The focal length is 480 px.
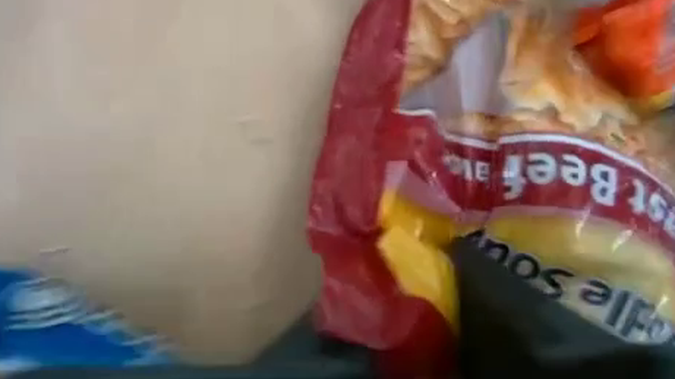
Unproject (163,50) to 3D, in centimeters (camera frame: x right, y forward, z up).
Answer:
(-4.5, 12.6, 3.6)

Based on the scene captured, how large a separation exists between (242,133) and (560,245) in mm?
81

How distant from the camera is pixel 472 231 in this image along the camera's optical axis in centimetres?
9.6

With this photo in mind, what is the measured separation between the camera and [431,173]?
0.09m

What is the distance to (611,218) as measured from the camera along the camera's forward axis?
96 millimetres

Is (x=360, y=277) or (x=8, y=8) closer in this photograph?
(x=360, y=277)

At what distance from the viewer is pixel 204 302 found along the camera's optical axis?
0.374 ft

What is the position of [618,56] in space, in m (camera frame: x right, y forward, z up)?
(0.077, 0.125, 0.037)

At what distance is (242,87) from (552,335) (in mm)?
98

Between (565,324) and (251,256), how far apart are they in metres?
0.08

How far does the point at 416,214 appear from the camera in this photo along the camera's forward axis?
8.6 cm

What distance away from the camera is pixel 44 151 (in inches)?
4.48

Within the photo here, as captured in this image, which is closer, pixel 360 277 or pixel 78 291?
pixel 360 277

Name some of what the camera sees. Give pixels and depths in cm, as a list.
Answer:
- red-orange packet (514, 158): 9.9 cm

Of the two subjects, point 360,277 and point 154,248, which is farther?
point 154,248

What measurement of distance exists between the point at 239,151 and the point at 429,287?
0.222 ft

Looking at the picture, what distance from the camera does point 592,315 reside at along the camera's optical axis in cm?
8.8

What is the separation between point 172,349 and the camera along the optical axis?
0.361 ft
